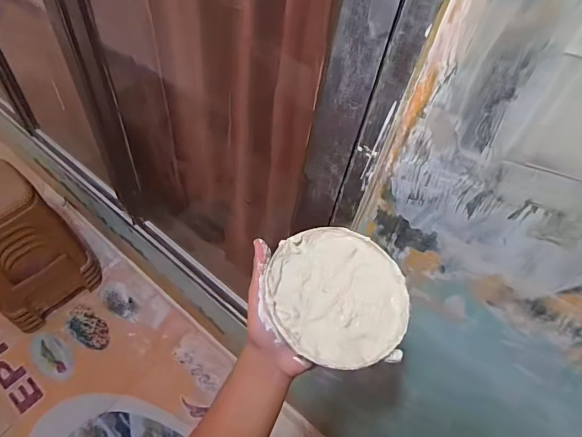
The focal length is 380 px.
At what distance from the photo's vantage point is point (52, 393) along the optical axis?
4.355 feet

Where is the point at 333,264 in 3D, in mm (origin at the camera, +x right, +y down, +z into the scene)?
(46, 51, 448)

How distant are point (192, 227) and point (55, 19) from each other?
41.25 inches

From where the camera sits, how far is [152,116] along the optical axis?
3.922ft

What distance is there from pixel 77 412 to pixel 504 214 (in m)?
1.484

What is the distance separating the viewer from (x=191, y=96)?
117.2 cm

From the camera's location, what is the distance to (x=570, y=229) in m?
0.414

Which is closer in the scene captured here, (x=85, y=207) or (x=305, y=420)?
(x=305, y=420)

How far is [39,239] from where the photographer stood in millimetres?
1243

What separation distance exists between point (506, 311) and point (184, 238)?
1422mm

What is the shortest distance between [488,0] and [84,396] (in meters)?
1.601

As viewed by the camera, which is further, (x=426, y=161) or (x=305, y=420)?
(x=305, y=420)

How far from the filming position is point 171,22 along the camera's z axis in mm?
954

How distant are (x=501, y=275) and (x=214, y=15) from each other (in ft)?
2.873

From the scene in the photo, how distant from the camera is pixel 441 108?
412 millimetres

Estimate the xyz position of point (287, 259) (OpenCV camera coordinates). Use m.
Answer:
(-0.006, 0.046, 0.446)

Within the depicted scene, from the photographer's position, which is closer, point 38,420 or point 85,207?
point 38,420

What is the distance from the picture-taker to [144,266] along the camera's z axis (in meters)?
1.496

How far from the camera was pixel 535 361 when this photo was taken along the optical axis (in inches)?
22.00

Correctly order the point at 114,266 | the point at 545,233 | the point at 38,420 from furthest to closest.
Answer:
the point at 114,266 → the point at 38,420 → the point at 545,233

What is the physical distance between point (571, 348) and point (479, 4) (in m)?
0.412

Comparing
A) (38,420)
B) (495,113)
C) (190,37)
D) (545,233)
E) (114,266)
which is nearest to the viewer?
(495,113)

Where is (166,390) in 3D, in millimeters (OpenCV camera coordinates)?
(-468, 633, 1414)
